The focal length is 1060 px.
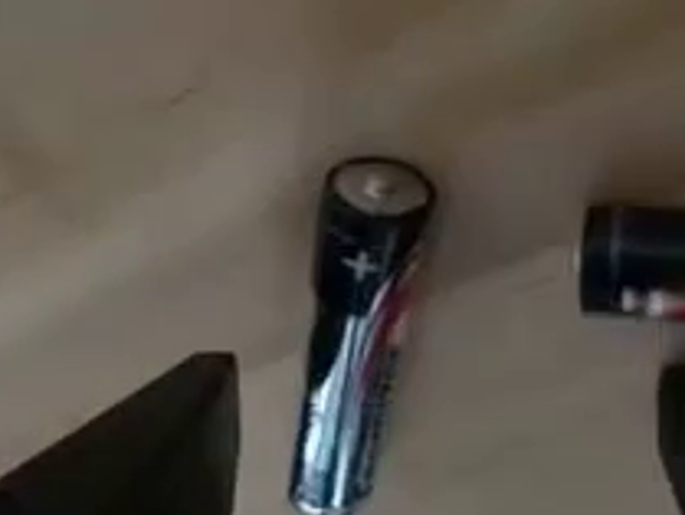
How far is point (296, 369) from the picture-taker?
0.119 m

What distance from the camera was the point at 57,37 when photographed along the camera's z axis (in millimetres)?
102

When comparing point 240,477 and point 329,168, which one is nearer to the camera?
point 329,168

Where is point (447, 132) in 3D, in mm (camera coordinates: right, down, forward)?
(9, -11, 95)

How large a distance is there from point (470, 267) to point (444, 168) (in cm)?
1.1

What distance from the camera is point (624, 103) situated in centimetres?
8.9

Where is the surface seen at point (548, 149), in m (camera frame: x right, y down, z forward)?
(0.018, -0.010, 0.093)

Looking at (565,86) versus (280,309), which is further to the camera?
(280,309)

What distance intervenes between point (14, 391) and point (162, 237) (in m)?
0.038

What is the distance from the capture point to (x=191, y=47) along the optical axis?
98 mm

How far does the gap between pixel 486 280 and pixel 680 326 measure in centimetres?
1.9

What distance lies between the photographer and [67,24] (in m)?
0.100

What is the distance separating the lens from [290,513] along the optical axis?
0.442ft

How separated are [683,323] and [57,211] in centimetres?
6.6

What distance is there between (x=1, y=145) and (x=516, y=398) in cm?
6.0

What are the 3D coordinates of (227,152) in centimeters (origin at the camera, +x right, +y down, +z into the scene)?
(-1.1, -1.0, 10.4)

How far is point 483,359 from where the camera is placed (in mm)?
110

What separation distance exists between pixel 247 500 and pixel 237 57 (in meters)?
0.063

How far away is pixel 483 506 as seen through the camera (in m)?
0.124

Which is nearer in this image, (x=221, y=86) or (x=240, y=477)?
(x=221, y=86)

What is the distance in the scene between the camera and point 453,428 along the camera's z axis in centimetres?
11.7
